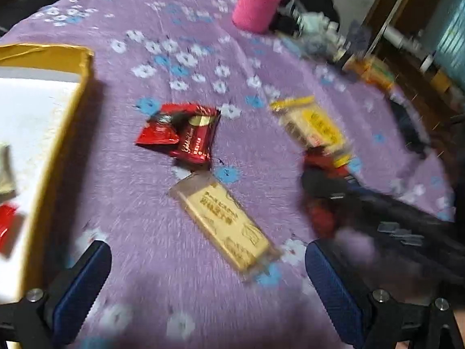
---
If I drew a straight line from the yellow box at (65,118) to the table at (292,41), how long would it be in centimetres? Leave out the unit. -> 46
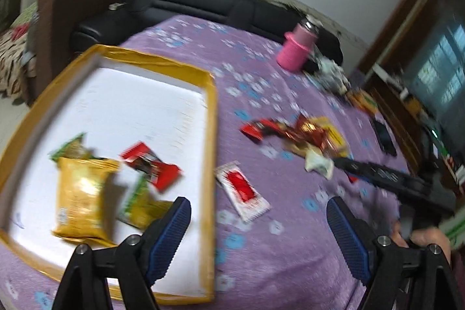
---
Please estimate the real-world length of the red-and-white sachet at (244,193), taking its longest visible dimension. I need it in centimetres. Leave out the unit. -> 8
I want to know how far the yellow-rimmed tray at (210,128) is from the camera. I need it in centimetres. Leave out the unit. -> 23
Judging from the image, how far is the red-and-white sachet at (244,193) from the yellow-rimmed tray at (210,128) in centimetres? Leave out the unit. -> 9
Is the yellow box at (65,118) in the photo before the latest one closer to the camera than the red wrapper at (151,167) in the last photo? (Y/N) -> Y
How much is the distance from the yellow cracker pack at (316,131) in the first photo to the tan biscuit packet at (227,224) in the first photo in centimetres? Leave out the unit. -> 15
